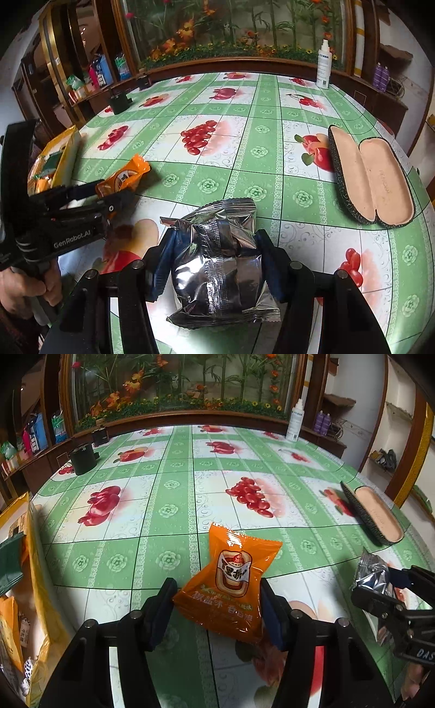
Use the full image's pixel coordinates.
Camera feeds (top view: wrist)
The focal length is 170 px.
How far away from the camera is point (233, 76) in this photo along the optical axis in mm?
463

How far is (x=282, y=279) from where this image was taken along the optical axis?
0.224ft

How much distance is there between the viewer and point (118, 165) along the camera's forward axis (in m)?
0.237

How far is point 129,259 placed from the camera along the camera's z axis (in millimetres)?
139

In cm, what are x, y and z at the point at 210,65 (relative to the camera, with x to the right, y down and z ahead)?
(-3.8, -90.4, 99.5)

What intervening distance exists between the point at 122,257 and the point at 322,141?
0.305 metres

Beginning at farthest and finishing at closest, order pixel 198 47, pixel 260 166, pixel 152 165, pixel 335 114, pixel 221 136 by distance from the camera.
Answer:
pixel 198 47
pixel 335 114
pixel 221 136
pixel 152 165
pixel 260 166

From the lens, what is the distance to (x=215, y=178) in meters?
0.191

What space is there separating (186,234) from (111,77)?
183.5 cm

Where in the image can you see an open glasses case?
[372, 177]

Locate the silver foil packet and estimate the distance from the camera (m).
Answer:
(220, 261), 0.087 m

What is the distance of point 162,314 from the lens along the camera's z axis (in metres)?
0.105

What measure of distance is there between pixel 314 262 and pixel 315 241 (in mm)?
22

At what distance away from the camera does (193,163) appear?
211 millimetres

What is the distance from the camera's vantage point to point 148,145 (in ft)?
0.845

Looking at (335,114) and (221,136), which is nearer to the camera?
(221,136)

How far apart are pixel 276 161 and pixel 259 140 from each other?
47 mm

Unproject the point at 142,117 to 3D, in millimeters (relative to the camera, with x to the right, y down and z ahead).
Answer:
(-172, -167, 345)
